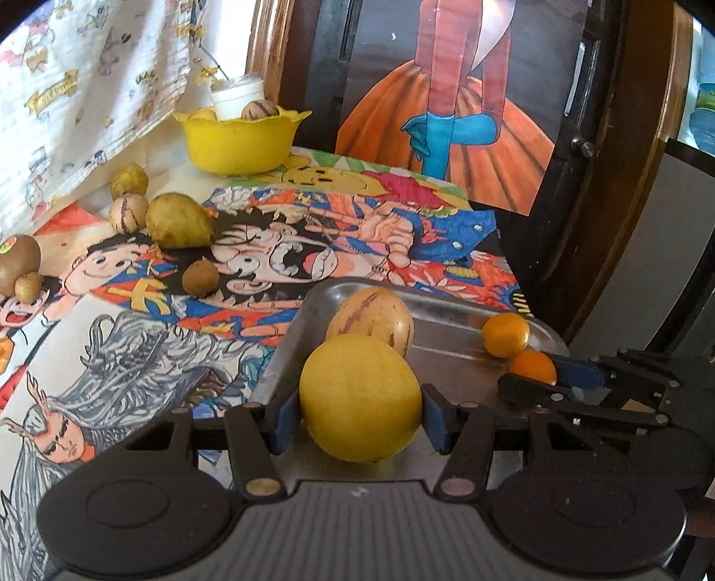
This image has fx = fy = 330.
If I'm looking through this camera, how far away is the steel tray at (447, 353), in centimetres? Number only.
22.6
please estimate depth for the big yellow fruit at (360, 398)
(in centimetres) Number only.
12.2
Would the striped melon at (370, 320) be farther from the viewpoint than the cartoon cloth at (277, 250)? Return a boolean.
false
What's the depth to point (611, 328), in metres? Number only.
0.631
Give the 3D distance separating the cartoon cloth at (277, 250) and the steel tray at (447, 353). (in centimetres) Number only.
18.0
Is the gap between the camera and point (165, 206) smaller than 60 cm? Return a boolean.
true
